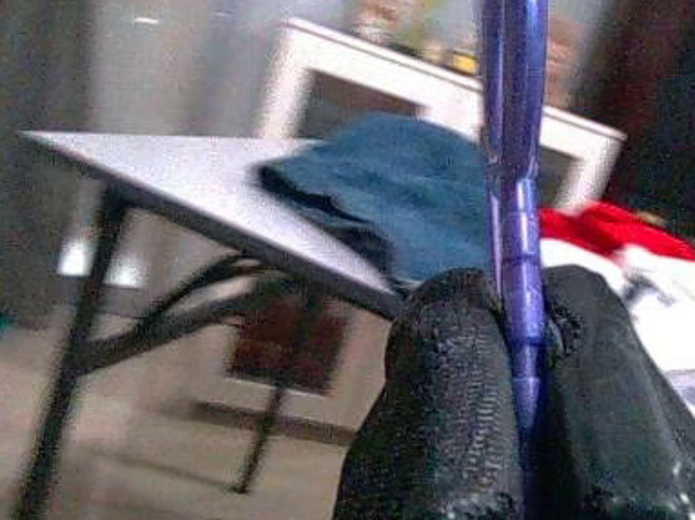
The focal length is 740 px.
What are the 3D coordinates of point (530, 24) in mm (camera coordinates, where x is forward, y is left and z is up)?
(77, -20, 25)

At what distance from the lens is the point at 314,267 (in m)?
0.609

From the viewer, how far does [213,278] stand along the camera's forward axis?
0.836m

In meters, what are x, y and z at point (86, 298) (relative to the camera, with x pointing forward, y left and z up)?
(0.775, 0.258, -0.038)

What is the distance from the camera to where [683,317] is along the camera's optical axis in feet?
1.870

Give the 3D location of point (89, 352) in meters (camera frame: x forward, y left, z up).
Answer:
(0.801, 0.263, -0.096)

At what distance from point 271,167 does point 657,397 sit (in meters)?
0.705

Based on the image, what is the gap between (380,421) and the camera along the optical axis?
0.070m

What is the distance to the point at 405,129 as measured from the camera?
0.814 meters

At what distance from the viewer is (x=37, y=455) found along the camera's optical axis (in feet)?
2.665

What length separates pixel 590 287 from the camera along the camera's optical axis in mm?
78

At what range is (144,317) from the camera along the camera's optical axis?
867 millimetres

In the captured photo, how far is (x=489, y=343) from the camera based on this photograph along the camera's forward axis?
0.072 meters

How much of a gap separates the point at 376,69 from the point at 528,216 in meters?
1.384
